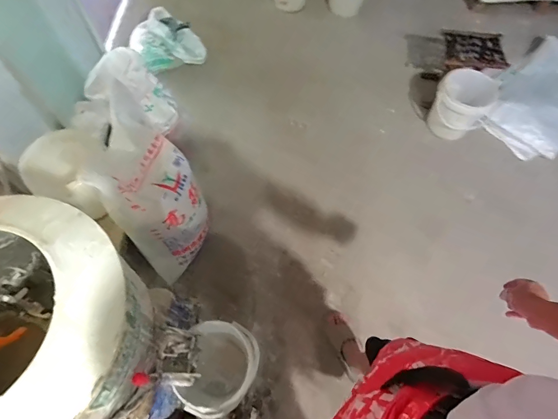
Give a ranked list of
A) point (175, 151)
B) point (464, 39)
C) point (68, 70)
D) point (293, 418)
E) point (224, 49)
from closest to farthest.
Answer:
point (175, 151) → point (293, 418) → point (464, 39) → point (68, 70) → point (224, 49)

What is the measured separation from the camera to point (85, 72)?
1.77 metres

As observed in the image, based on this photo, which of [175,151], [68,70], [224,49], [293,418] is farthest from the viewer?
[224,49]

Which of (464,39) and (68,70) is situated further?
(68,70)

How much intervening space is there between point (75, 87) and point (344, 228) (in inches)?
59.97

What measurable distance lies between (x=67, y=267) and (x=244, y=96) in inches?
61.39

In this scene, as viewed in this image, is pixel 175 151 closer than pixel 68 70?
Yes

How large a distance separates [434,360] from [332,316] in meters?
0.75

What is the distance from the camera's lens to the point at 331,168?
1954 millimetres

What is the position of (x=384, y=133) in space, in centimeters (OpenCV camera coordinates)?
(55.0, -39.5, 181.6)

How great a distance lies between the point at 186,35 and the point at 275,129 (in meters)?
0.74

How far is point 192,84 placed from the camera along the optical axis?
1889 mm

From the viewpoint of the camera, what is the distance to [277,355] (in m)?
1.30

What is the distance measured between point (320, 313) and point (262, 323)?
228mm

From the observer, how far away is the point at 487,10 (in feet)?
6.38

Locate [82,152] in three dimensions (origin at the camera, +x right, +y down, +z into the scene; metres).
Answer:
(-0.704, -0.203, 1.249)

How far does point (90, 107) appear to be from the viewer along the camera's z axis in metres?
1.55

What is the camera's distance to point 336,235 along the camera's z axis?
1.53 meters

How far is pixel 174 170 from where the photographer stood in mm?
1124

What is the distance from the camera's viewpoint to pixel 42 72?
164.0 centimetres

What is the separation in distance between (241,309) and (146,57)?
4.613 feet

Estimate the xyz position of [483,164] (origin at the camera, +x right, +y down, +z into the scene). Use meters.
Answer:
(1.004, -0.223, 1.710)

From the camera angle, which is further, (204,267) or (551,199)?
(551,199)
